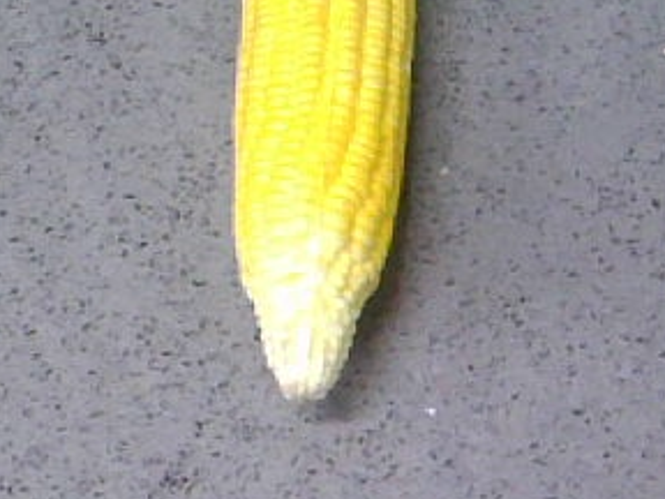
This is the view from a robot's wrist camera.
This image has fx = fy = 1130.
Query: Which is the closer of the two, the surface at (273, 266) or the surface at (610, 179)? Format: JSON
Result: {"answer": "surface at (273, 266)"}
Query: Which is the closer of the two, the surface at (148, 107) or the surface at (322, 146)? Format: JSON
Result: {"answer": "surface at (322, 146)"}
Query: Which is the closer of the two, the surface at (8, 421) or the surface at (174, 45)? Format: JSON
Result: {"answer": "surface at (8, 421)"}
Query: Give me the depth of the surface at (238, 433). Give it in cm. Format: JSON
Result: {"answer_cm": 29.2}
